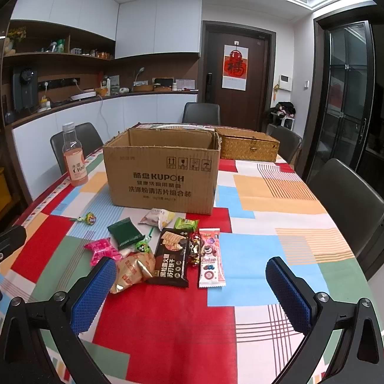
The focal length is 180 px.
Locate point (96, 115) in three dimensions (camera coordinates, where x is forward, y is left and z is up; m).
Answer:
(1.440, 0.886, 0.731)

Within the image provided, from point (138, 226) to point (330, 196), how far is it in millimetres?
649

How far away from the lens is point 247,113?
2.393 meters

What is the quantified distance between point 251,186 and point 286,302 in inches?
18.60

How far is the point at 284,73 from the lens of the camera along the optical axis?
185.2 cm

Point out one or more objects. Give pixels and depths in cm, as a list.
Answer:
- open brown cardboard box (162,174): 34.7 cm
- patchwork-cloth desk (262,260): 29.2 cm

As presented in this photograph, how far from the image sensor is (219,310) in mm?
213

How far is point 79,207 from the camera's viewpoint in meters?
0.396

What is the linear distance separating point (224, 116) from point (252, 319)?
261.2 centimetres

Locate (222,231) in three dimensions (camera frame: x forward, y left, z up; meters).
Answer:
(0.356, -0.060, -0.079)

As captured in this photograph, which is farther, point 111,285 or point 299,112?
point 299,112

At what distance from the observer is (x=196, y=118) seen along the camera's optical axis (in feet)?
5.801

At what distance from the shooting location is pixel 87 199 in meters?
0.430

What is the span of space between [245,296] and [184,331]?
4.12 inches

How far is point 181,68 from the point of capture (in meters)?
1.953

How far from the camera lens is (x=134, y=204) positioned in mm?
398

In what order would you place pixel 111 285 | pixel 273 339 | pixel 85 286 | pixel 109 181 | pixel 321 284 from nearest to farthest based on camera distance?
pixel 85 286 → pixel 111 285 → pixel 273 339 → pixel 321 284 → pixel 109 181

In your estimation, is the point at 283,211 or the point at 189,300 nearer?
the point at 189,300
